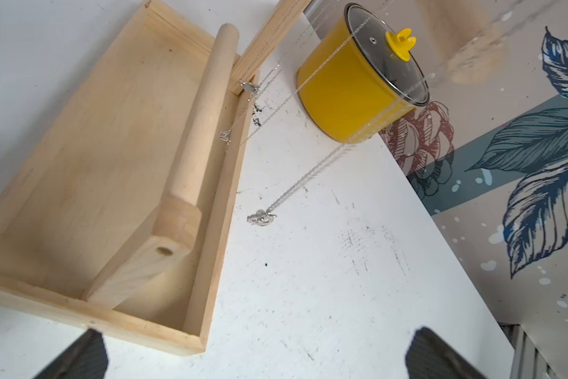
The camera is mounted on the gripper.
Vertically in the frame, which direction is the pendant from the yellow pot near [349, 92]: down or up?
Down.
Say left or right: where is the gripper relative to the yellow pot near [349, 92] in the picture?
Left.
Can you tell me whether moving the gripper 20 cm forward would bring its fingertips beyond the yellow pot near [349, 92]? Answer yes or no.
No.
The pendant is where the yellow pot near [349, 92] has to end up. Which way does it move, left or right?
Left.
